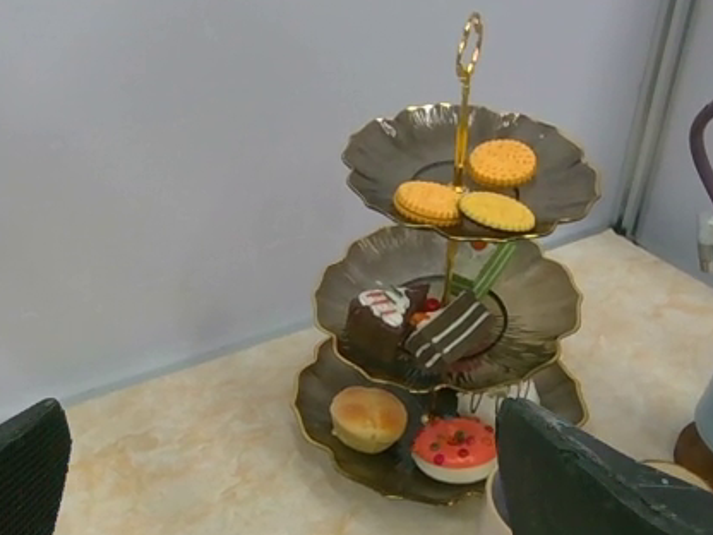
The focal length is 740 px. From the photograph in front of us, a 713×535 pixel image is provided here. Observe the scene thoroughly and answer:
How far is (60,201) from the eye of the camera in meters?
0.63

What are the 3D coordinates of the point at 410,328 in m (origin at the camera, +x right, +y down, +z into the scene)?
(0.038, 0.046, 0.555)

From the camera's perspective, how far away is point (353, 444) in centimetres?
61.0

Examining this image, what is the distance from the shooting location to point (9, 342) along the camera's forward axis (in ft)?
2.17

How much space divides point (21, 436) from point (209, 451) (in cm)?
54.0

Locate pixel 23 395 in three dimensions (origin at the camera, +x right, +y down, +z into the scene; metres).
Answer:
(-0.329, 0.125, 0.692)

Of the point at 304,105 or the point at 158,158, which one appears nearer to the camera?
the point at 158,158

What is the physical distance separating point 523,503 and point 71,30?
1.840 ft

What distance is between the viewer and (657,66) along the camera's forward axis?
905mm

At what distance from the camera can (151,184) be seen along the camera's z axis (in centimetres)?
66.7

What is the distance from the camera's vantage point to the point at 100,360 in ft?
2.37

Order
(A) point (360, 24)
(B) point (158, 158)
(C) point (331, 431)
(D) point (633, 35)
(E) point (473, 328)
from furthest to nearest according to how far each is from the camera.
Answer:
1. (D) point (633, 35)
2. (A) point (360, 24)
3. (B) point (158, 158)
4. (C) point (331, 431)
5. (E) point (473, 328)

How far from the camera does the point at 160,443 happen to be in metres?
0.65

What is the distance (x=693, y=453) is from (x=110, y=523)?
0.48 metres

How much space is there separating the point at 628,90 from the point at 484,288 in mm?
447

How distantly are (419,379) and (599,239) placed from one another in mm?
502

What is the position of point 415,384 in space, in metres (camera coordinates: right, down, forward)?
(0.041, 0.085, 0.534)

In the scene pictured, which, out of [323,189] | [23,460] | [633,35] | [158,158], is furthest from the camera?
[633,35]

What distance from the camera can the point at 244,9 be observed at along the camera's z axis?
641mm

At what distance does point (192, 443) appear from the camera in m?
0.65

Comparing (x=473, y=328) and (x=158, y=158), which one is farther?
(x=158, y=158)

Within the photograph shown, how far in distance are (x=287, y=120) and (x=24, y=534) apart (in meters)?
0.62

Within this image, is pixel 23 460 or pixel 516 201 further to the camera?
pixel 516 201
